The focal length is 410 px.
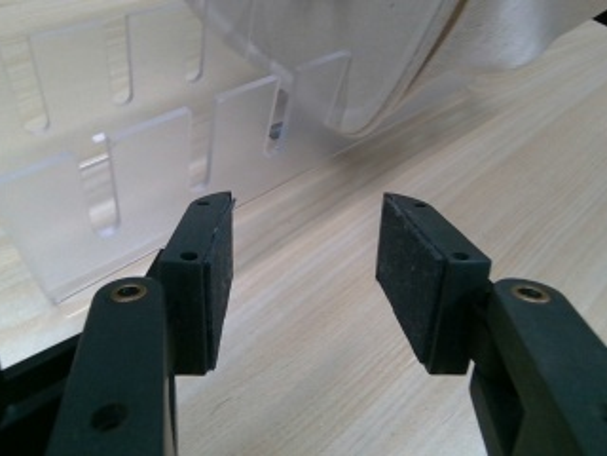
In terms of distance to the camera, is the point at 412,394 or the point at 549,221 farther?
the point at 549,221

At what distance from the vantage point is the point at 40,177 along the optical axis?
0.364ft

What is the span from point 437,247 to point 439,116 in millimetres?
220

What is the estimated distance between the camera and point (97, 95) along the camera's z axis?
178mm

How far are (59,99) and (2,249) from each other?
0.068 m

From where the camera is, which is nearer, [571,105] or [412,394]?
[412,394]

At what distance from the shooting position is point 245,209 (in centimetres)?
20.0

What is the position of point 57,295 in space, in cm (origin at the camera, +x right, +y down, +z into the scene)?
(-9.4, 2.6, 15.0)

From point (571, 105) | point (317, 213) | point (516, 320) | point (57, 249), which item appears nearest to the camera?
point (516, 320)

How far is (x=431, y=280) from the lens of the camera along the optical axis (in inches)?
3.27

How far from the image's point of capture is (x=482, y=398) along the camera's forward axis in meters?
0.075

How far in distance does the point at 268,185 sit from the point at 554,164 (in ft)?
0.621

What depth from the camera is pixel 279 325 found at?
16.7 centimetres

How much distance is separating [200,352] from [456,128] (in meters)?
0.244

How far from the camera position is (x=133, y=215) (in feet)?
0.486

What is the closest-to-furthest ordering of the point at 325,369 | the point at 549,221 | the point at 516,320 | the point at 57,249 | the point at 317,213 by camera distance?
the point at 516,320 < the point at 57,249 < the point at 325,369 < the point at 317,213 < the point at 549,221

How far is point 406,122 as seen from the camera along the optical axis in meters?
0.269

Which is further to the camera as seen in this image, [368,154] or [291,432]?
[368,154]

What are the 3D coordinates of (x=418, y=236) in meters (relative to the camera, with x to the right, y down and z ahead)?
(0.024, 0.002, 0.090)

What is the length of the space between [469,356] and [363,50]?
128 mm

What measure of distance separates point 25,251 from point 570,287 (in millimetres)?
235

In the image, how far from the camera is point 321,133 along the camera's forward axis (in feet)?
0.672

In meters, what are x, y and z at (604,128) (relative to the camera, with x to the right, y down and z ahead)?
(0.215, -0.072, 0.306)
